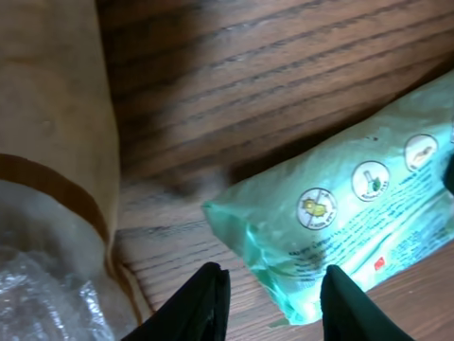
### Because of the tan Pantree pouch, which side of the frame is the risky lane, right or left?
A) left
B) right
A

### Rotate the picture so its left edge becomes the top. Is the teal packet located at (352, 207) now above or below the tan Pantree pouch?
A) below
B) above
A

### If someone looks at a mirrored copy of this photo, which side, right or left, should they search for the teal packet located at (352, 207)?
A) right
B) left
B

